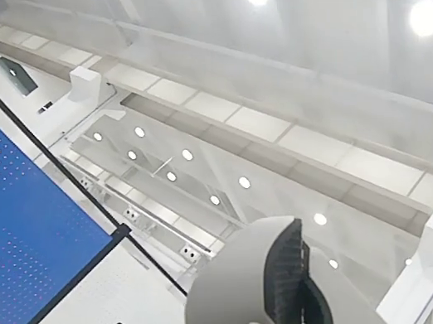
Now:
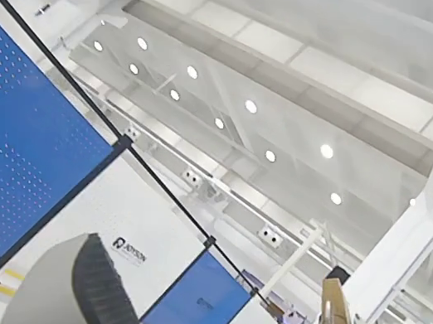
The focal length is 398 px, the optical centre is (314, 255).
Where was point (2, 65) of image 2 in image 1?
[6, 169]
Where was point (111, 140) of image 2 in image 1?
[108, 228]
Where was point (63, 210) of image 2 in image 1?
[62, 299]
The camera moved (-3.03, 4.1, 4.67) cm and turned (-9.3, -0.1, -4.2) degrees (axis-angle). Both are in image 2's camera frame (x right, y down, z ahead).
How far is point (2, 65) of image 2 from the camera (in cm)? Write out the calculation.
Same point in image 1: (6, 169)
Lens distortion: too large to triangulate
Depth ≈ 173.1 cm
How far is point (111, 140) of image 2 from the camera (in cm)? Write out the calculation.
Same point in image 1: (108, 228)
Lens distortion: small
Corrected for the turn = (108, 228) rotated by (9.3, 0.1, 4.2) degrees = (108, 146)
Parallax in y = 146 - 140 = 6 px, too small to triangulate
Depth ≈ 243.3 cm
